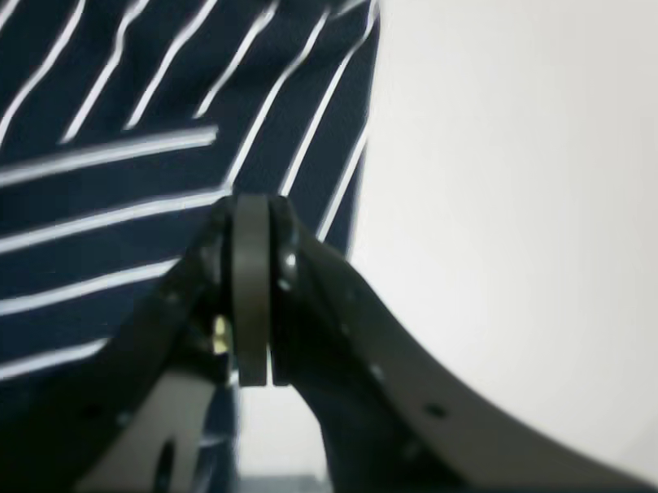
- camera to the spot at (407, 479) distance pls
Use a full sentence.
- Seen from the camera, the spot at (407, 479) lies at a depth of 5.7 cm.
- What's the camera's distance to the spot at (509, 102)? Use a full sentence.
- The distance from the camera to the spot at (509, 102) is 27.1 cm.
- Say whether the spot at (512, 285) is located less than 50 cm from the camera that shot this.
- Yes.
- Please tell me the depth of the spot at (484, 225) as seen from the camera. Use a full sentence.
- The image puts the spot at (484, 225) at a depth of 26.4 cm.
